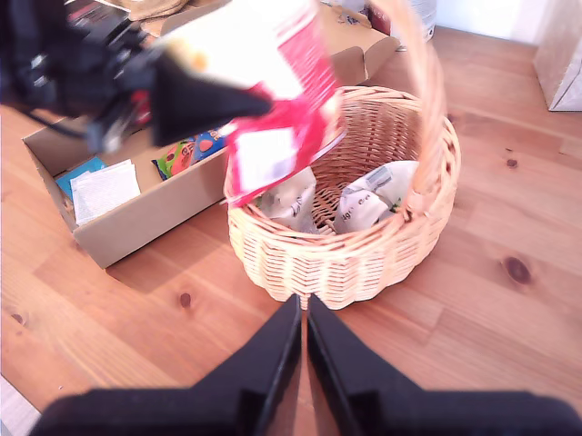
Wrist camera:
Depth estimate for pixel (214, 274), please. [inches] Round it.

Roughly 17 in from the viewpoint.

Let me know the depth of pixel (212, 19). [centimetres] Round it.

The depth is 27 cm.

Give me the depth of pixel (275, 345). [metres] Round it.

About 0.10 m.

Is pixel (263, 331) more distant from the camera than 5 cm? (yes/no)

Yes

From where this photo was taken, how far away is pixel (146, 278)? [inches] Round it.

It's about 18 in away.

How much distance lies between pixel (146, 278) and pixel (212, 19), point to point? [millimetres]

Around 283 mm, point to point.

